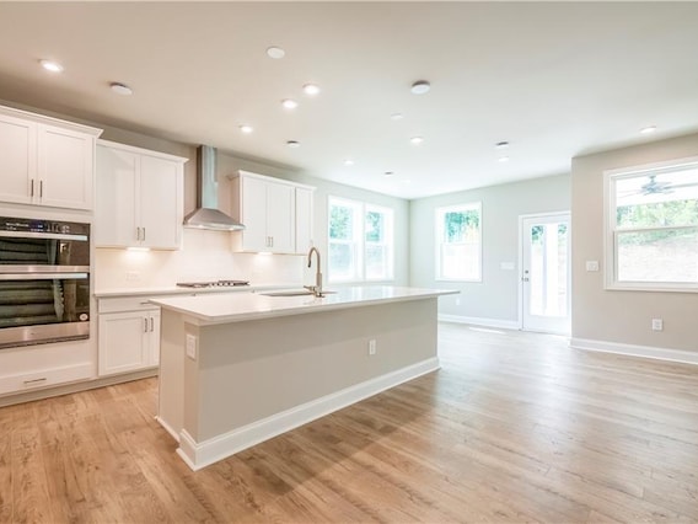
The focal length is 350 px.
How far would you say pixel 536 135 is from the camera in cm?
430

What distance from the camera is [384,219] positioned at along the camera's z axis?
778 cm

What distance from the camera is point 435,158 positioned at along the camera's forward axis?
5122mm

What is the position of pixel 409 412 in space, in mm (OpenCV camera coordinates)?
(477, 1198, 2798)

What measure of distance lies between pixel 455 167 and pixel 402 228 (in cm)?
261

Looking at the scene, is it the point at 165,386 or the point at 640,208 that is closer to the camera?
the point at 165,386

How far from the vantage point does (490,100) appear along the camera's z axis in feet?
10.9

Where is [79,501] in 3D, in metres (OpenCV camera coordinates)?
(-1.35, 1.19, 1.67)

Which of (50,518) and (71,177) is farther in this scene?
(71,177)

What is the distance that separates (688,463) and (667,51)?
2770 millimetres

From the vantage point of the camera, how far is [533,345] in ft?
17.5

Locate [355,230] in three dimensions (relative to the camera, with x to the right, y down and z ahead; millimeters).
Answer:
(120, -629, 7024)

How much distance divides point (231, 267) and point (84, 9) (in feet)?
10.9

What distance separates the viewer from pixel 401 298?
119 inches

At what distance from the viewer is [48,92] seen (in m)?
2.99

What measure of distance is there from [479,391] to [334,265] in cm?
382

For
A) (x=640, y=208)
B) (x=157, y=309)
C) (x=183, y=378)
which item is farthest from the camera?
(x=640, y=208)

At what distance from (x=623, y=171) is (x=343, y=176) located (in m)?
3.99

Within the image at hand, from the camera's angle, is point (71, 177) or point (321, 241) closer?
point (71, 177)

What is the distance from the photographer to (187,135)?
410 cm

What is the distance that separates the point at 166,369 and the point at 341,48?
8.57 ft

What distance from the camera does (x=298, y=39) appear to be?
93.5 inches

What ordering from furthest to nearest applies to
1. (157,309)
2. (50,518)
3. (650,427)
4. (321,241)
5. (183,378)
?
(321,241) → (157,309) → (650,427) → (183,378) → (50,518)
